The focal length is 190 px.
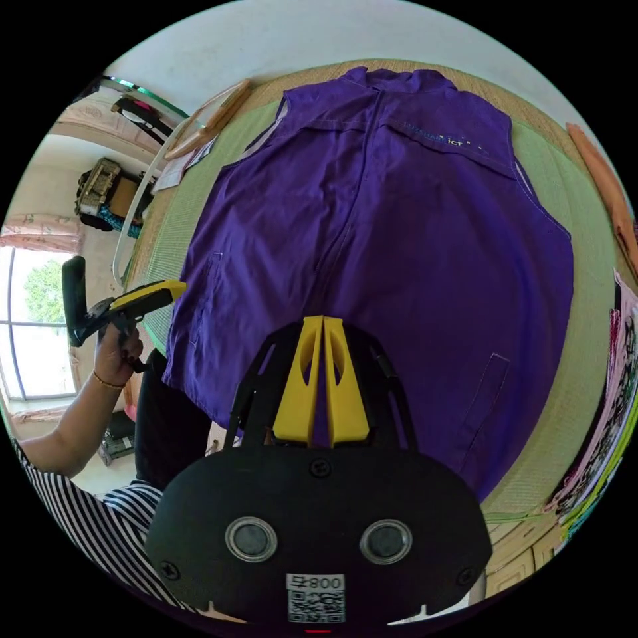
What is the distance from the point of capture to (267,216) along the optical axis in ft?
0.797

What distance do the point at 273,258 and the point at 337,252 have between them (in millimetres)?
89

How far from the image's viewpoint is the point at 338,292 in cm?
20.0

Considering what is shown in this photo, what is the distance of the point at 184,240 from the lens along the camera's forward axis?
34.4 cm

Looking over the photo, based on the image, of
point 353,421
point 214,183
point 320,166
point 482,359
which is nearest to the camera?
point 353,421

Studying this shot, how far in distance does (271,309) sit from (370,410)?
195 millimetres

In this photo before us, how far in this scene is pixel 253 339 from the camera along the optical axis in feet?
0.812

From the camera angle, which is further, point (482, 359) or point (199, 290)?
point (199, 290)

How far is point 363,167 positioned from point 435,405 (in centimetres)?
29.4

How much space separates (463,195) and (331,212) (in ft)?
0.543

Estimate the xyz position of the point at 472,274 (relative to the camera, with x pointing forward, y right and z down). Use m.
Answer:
(0.149, 0.156, -0.050)

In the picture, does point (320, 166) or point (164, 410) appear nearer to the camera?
point (320, 166)

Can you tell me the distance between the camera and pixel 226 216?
26.8 centimetres

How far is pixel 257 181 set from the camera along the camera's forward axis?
0.820 feet

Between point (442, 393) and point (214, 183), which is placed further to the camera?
point (214, 183)

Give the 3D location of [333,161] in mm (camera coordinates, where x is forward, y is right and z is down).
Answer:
(206, 17, -233)

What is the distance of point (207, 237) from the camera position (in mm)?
282

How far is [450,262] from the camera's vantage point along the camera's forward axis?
15.9 cm

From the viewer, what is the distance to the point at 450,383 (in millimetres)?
154

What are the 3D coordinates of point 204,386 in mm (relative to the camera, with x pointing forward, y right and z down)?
(284, -209, 112)

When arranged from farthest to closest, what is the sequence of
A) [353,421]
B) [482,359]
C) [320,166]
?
1. [320,166]
2. [482,359]
3. [353,421]

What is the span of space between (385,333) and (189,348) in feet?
1.124

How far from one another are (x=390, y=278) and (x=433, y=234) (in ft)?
0.235
